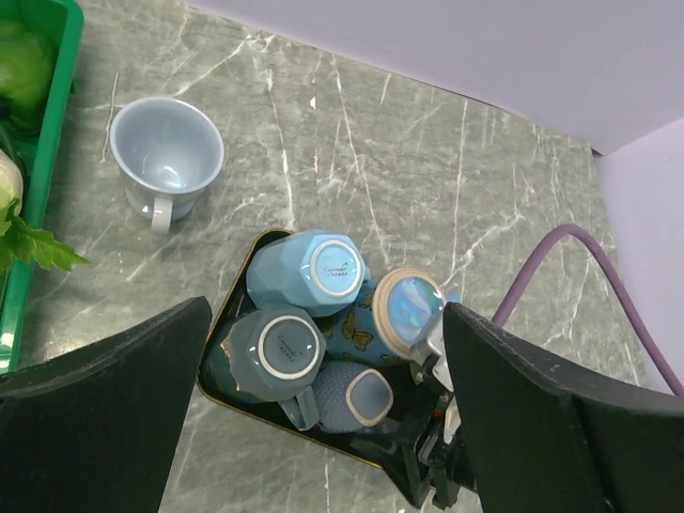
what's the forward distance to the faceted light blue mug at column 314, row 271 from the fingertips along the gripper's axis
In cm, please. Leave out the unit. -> 12.3
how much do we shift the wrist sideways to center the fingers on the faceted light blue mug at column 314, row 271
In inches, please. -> left 0.6
